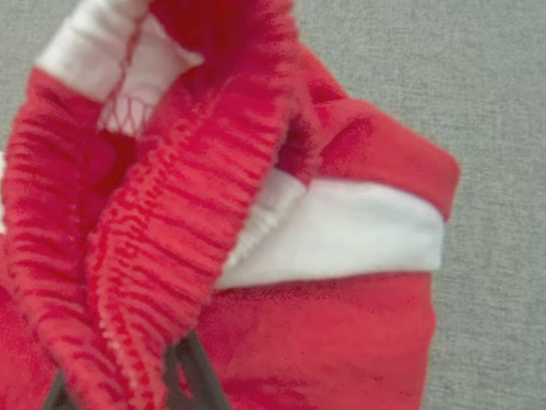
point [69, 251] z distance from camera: 8.2 centimetres
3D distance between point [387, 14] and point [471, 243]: 11.2 centimetres
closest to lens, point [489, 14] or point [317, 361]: point [317, 361]
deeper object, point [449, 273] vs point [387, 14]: point [387, 14]
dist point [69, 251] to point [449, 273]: 13.0 centimetres
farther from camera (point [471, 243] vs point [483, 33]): point [483, 33]
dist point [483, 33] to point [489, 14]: 1.3 centimetres
